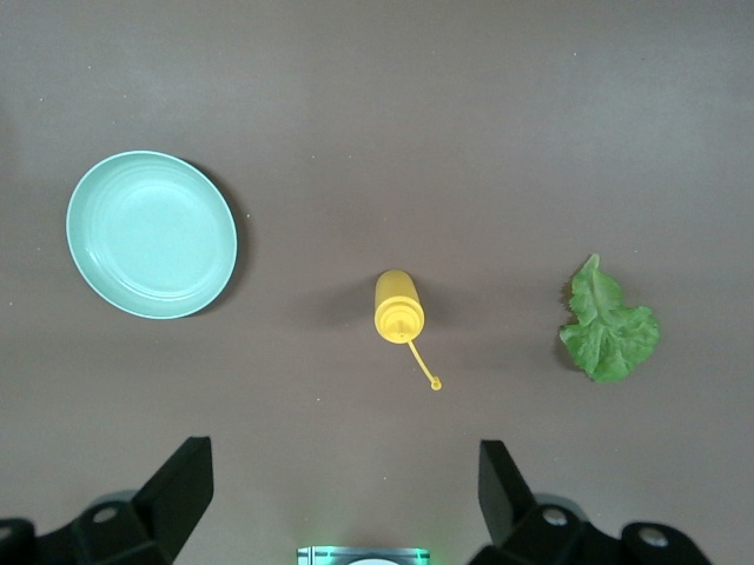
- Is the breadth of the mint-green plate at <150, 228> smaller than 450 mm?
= yes
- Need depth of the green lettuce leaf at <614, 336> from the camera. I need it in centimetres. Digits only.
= 57.3
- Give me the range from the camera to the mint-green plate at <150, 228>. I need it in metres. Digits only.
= 0.548
